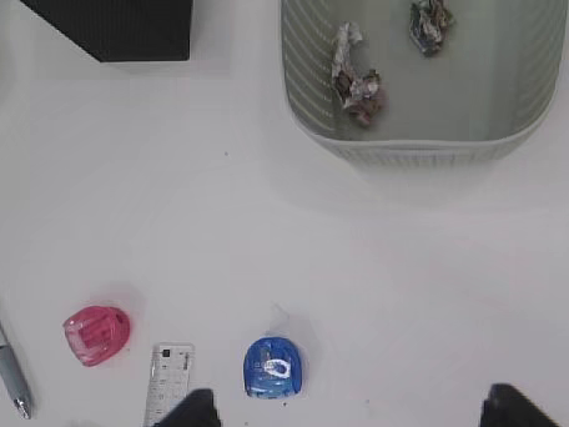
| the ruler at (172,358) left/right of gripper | left |
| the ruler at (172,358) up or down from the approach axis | down |
